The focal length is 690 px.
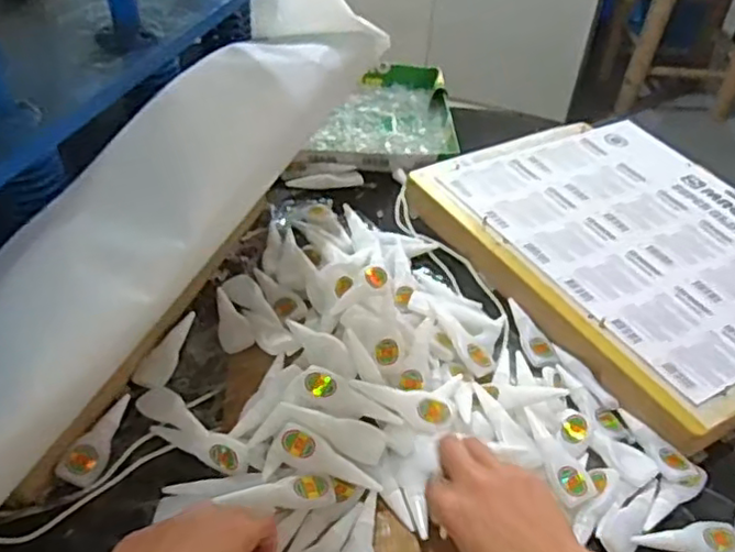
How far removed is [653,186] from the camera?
806mm

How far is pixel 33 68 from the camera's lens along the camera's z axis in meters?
0.520

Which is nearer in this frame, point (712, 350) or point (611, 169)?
point (712, 350)

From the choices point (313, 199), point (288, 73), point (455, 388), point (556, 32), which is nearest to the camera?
point (455, 388)

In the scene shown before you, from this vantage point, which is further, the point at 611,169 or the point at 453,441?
the point at 611,169

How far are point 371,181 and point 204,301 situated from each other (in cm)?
26.7

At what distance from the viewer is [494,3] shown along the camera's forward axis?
2.450 meters

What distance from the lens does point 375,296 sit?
618mm

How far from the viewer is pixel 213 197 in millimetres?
527

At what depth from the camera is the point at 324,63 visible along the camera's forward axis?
66.9cm

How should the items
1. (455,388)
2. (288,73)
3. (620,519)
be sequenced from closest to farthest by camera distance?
(620,519) < (455,388) < (288,73)

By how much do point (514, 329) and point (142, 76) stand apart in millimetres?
378

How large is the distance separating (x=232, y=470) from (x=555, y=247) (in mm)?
396

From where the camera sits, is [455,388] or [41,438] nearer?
[41,438]

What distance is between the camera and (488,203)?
29.60 inches

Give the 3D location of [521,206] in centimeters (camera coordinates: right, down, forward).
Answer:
(16.5, -6.8, 75.5)

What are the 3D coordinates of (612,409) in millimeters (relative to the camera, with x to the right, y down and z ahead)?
(212, 117, 578)

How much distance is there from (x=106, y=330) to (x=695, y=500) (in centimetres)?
46.3

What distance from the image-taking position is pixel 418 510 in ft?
1.568

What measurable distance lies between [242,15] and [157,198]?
24.9cm

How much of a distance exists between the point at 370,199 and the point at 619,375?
344mm

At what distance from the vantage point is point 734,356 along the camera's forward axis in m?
0.599

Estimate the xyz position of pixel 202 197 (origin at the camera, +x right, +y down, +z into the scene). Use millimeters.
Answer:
(-118, -52, 516)
